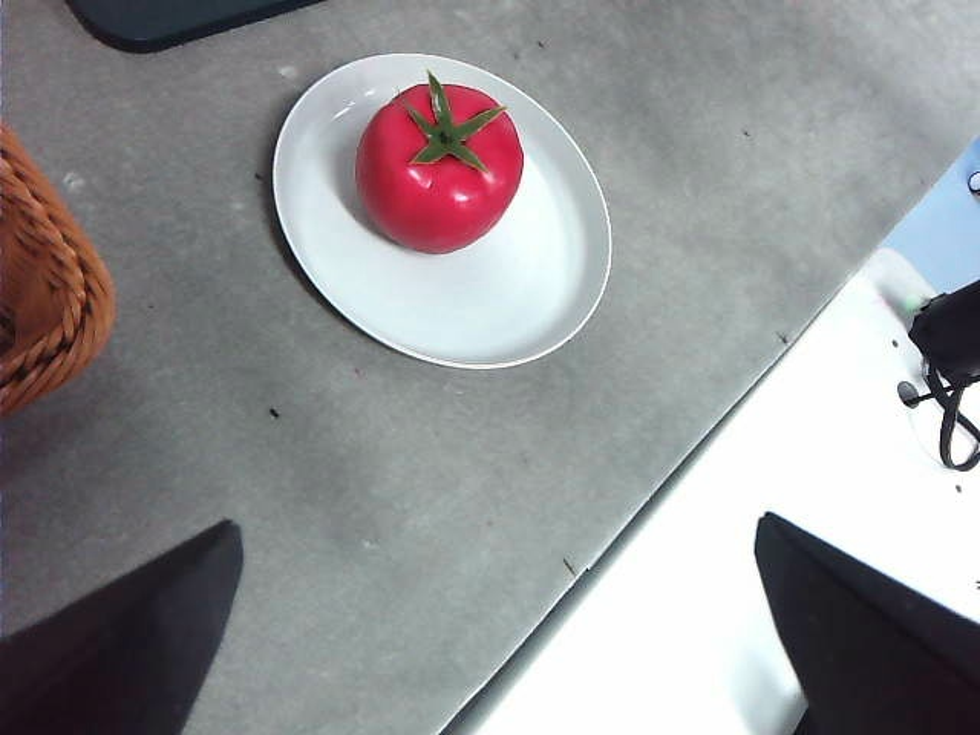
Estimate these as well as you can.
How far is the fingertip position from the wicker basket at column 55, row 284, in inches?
8.0 in
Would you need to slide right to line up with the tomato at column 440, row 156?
no
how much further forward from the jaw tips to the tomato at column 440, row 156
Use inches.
9.1 in
